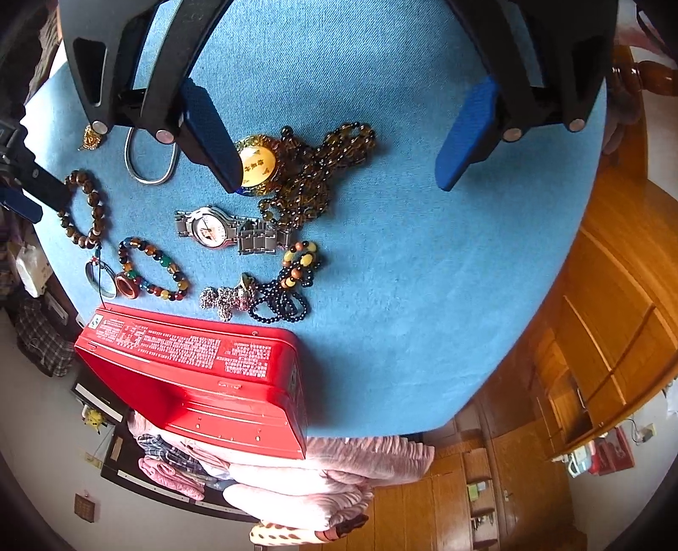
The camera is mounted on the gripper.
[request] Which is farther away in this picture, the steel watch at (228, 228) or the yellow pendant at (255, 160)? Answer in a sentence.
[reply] It would be the steel watch.
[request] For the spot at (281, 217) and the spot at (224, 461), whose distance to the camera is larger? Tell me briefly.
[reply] The spot at (224, 461).
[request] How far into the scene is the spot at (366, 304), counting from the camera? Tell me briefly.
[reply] Maybe 7.5 inches.
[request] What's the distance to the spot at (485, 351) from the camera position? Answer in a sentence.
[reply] It's 9.2 inches away.
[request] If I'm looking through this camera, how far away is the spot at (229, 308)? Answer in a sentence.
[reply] The camera is 7.3 inches from the spot at (229, 308).
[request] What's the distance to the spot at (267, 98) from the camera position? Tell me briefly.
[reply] Close to 4.3 inches.
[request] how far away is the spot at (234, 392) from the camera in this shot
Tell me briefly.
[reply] 6.1 inches from the camera.
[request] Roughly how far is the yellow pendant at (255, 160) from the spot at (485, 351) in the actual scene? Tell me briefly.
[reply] ~10.7 inches
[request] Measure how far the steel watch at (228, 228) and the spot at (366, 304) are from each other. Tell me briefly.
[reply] About 4.4 inches.
